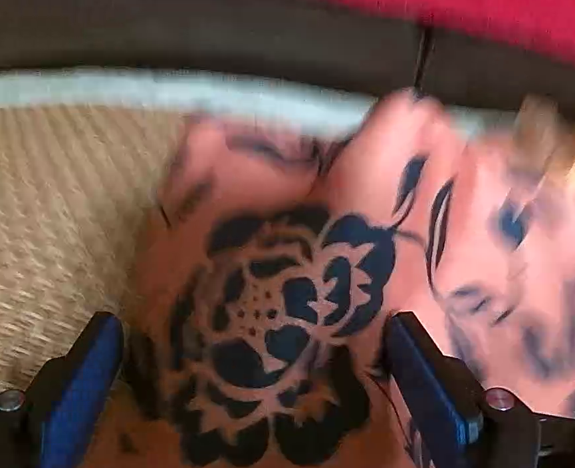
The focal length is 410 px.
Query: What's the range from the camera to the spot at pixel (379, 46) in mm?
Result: about 217 millimeters
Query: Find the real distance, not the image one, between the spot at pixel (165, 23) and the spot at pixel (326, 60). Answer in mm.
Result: about 99 millimeters
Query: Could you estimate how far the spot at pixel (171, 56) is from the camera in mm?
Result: about 225 millimeters
